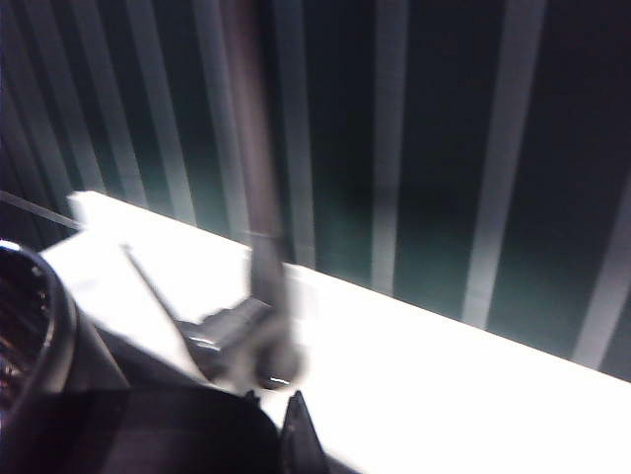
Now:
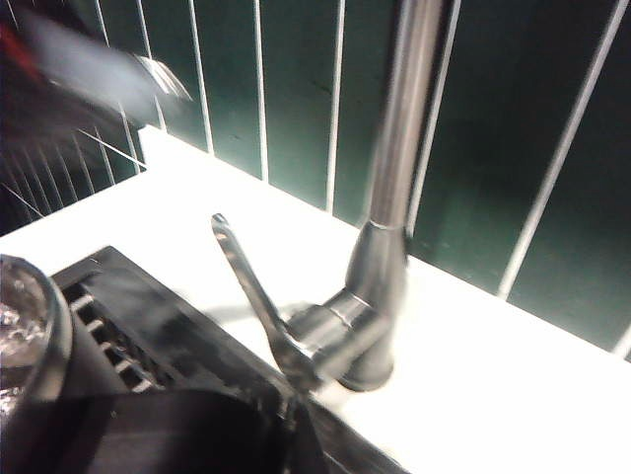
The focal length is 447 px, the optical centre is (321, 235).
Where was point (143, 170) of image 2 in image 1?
[84, 230]
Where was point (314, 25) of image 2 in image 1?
[206, 93]
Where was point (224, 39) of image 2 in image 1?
[141, 110]
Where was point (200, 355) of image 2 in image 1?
[133, 375]
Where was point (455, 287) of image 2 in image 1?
[347, 290]
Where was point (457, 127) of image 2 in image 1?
[321, 159]
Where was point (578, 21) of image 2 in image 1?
[378, 74]
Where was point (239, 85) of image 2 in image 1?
[157, 146]
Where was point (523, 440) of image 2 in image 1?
[410, 408]
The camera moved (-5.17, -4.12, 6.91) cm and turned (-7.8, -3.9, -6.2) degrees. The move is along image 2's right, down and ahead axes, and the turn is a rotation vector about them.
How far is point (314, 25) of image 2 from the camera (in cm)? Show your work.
Match in image 1: (206, 93)
Lens distortion: small
Without the rotation = (206, 93) rotated by (7.8, 3.9, 6.2) degrees = (252, 15)
Disparity in x = 252 - 314 = -62 px
Pixels from centre = 252 - 321 = -69 px
Depth = (focal length * move right - pixels from centre * move ahead) / disparity = (447 * (-5.17) - (-69) * 6.91) / (-62) = (-2310.99 - (-476.79)) / (-62) = -1834.2 / (-62) = 29.6 cm
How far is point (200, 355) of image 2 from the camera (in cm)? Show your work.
Match in image 1: (133, 375)
Lens distortion: small
Without the rotation = (133, 375) rotated by (7.8, 3.9, 6.2) degrees = (163, 290)
Disparity in y = 290 - 355 = -65 px
Pixels from centre = 290 - 235 = 55 px
Depth = (focal length * move down - pixels from centre * move ahead) / disparity = (447 * (-4.12) - 55 * 6.91) / (-65) = (-1841.64 - 380.05) / (-65) = -2221.69 / (-65) = 34.2 cm
